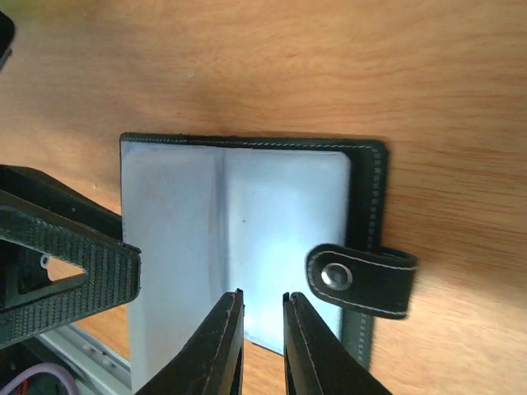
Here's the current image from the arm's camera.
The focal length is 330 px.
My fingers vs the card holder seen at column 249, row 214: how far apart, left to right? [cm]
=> 0.6 cm to the left.
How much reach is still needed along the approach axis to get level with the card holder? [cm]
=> About 5.9 cm.
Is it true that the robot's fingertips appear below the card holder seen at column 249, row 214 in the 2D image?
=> Yes.
